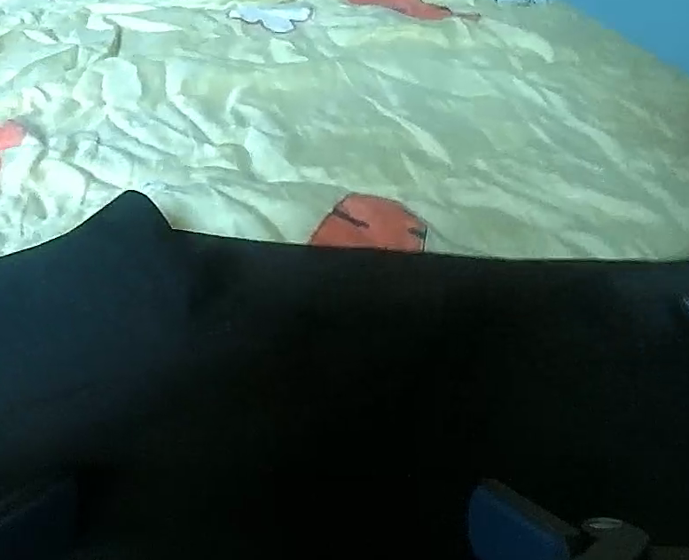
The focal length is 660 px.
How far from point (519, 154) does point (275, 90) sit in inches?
5.34

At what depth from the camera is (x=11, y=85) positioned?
0.324 m

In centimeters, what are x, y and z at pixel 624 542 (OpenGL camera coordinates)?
(4.3, -3.9, -8.8)

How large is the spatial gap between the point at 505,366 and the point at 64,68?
302 mm

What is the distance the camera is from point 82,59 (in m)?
0.363

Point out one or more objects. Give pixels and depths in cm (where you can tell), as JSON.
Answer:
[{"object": "dark pants", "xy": [201, 371]}, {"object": "yellow floral bedspread", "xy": [290, 105], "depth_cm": 34.0}]

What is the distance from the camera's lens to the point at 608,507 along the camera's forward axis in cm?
16.0

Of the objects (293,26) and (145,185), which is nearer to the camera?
(145,185)

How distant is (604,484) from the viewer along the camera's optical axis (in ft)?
0.542

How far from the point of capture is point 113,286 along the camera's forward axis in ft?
0.570

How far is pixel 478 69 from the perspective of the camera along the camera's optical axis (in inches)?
16.81

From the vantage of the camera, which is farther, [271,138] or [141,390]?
[271,138]

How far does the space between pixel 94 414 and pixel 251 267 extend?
3.03 inches

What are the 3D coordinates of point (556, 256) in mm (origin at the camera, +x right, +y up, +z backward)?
(86, 10, -260)

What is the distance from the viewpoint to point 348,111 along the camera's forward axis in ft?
1.129

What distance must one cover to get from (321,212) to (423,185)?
57 mm

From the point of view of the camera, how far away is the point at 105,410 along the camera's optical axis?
14.4cm

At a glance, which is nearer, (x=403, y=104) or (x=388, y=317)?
(x=388, y=317)
